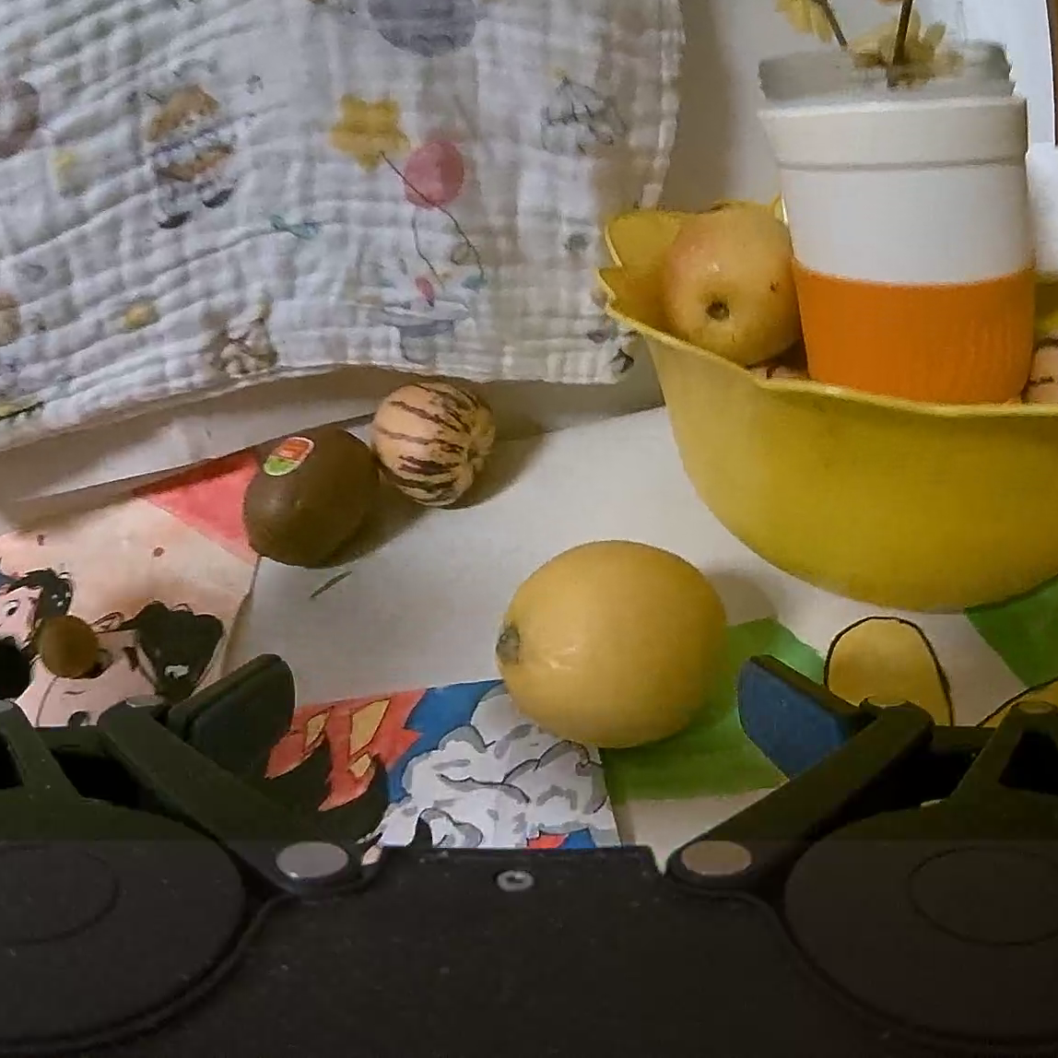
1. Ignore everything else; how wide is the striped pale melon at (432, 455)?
~5.2 cm
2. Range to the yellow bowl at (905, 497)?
~14.9 cm
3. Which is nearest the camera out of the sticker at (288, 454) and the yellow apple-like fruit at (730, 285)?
the yellow apple-like fruit
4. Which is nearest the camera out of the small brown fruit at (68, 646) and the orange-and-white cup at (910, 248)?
the orange-and-white cup
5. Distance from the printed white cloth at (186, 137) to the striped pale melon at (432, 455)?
~16.5 cm
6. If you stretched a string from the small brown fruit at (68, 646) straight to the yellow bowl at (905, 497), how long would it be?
~30.2 cm
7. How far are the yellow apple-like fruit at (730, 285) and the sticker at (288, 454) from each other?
~17.8 cm
